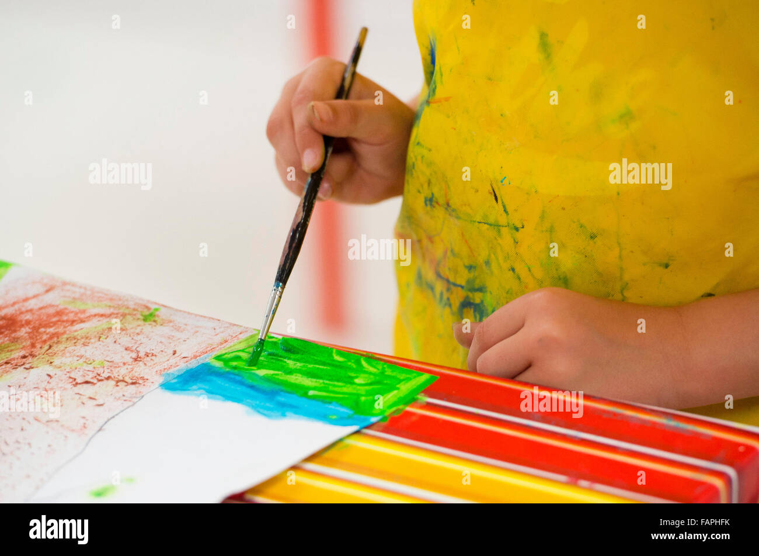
What's the depth of the paintbrush in this frame, in centimetres? Answer in JSON. Answer: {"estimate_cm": 49.4}
Is it more than 30 cm from the camera to the point at column 613, row 351? Answer in JSON. Answer: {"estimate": true}
How far off is the point at column 685, row 194 from whoever took this picture, in centimetres? Answer in JSON. Answer: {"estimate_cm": 42.4}
I want to know how far the paintbrush at pixel column 304, row 212 is from the point at column 685, row 194. (in centimetres) Answer in JSON. Answer: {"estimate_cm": 18.3}
What's the straight distance from the point at column 746, row 317 over to the point at column 302, row 420, in centimetres? Answer in JSON. Answer: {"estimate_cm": 18.7}
Is the point at column 746, row 317 less than 56 cm from the camera? Answer in JSON. Answer: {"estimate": true}
Tell me if the point at column 302, row 420 is beyond 80 cm from the camera. Answer in JSON. Answer: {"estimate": false}
